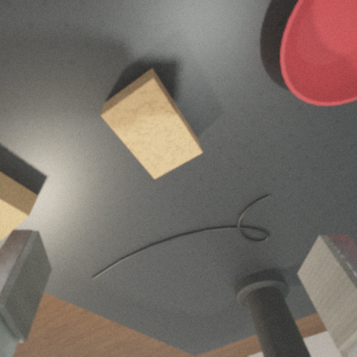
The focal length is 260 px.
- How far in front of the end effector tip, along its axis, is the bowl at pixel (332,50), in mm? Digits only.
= 197
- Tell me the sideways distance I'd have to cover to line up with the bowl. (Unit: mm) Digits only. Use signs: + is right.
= 152
